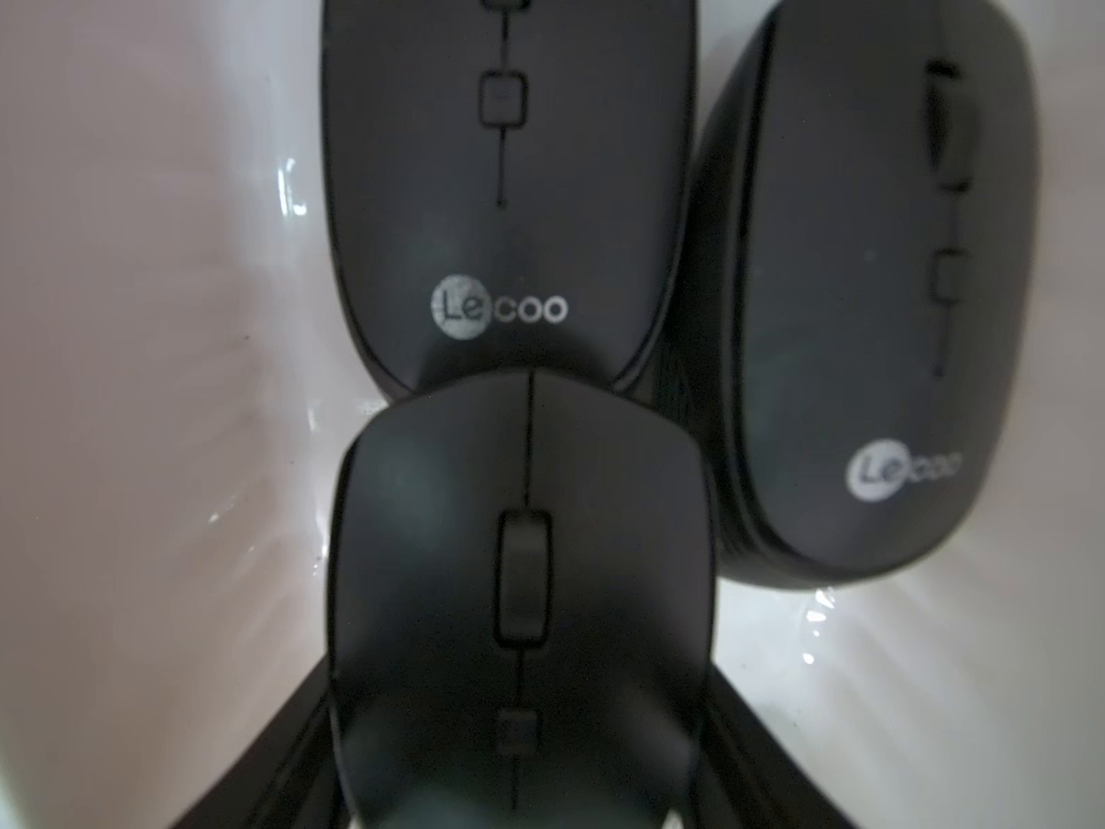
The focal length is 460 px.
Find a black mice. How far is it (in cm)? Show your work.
Location: (457, 695)
Edge pixels: (329, 599), (713, 599)
Span in the image = 713 − 329 = 384 px
Physical span ≈ 5.0 cm
Distance = focal length × physical span ÷ span in the image = 460 × 5.0 ÷ 384 = 6.0 cm
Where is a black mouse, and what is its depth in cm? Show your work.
Location: (507, 116)
Edge pixels: (327, 198), (684, 198)
Span in the image = 684 − 327 = 357 px
Physical span ≈ 5.1 cm
Distance = focal length × physical span ÷ span in the image = 460 × 5.1 ÷ 357 = 6.6 cm
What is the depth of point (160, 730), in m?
0.079
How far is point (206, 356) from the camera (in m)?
0.086
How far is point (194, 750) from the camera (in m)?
0.087
